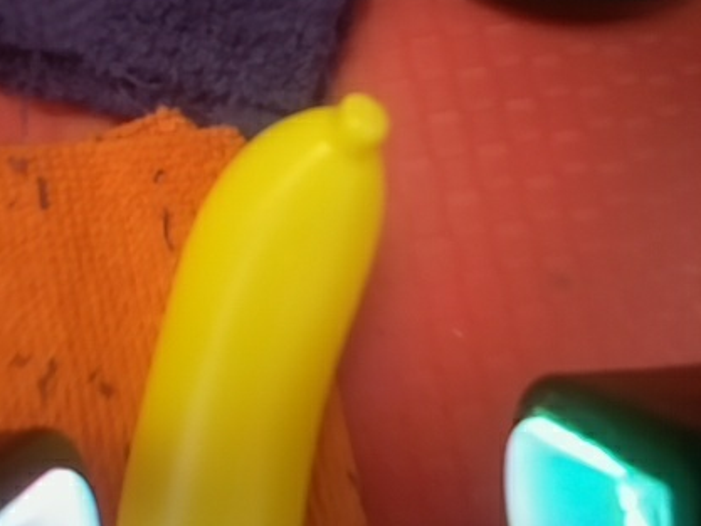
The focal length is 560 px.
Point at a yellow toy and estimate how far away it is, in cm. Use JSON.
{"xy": [279, 249], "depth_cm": 7.2}
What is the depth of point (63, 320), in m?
0.092
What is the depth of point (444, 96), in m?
0.112
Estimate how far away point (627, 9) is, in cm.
11.4
